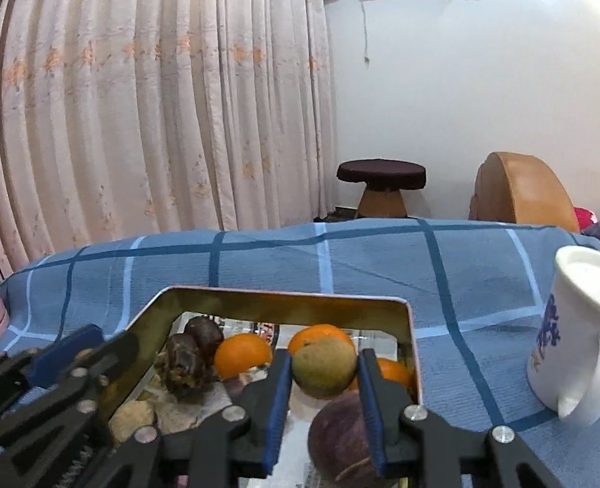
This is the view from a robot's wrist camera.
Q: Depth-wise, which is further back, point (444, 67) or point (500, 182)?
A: Out of point (444, 67) and point (500, 182), the one further from the camera is point (444, 67).
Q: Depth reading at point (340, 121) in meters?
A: From where the picture was taken, point (340, 121) is about 2.4 m away.
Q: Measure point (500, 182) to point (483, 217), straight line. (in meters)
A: Measured point to point, point (500, 182) and point (483, 217) are 0.4 m apart.
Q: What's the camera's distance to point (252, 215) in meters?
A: In this image, the depth of point (252, 215) is roughly 1.7 m.
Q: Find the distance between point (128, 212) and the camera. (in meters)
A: The camera sees point (128, 212) at a depth of 1.1 m.
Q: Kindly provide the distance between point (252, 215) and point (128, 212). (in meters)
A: The estimated distance from point (128, 212) to point (252, 215) is 0.8 m.
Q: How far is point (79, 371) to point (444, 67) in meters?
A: Straight-line distance, point (79, 371) to point (444, 67): 2.5 m.
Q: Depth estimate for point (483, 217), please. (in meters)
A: Point (483, 217) lies at roughly 1.4 m from the camera.
